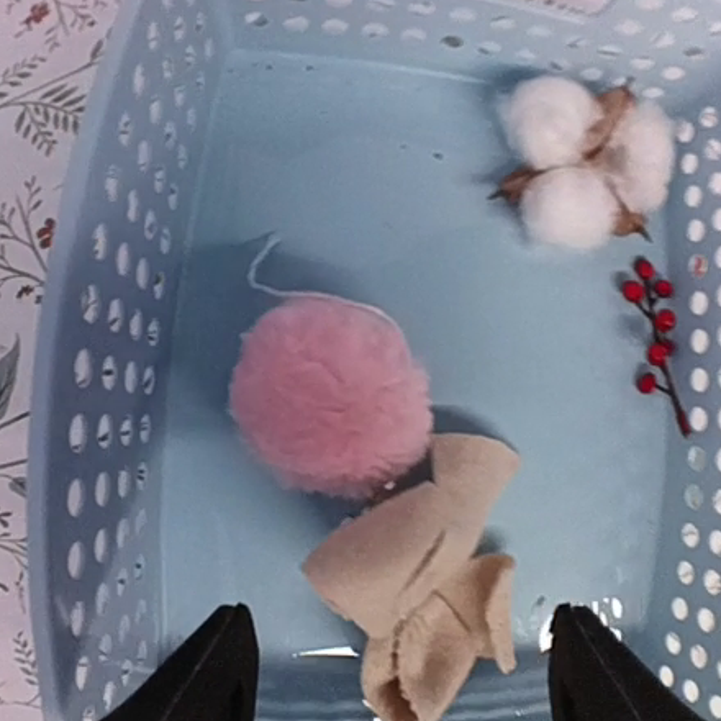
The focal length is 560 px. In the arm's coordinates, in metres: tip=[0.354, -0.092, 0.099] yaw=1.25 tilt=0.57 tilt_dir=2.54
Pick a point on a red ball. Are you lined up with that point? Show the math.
Red ball: at (633, 292)
Spot straight below the gripper: (371, 564)
Offset right in the picture ≈ 0.108 m
Offset up in the picture ≈ 0.085 m
Picture right, in the arm's axes = (cos(yaw), sin(yaw)) = (cos(1.25), sin(1.25)) = (0.315, 0.949)
Picture up, in the arm's axes = (-sin(yaw), cos(yaw)) = (-0.949, 0.315)
Move = offset right · picture right + offset up · picture up = 0.108 · (0.315, 0.949) + 0.085 · (-0.949, 0.315) = (-0.047, 0.129) m
Goal = tip + move = (0.354, -0.092) + (-0.047, 0.129) = (0.307, 0.037) m
Length of the move = √((-0.047)² + 0.129²) = 0.137 m
Lined up (within 0.02 m)? 0.137 ≥ 0.02, so no
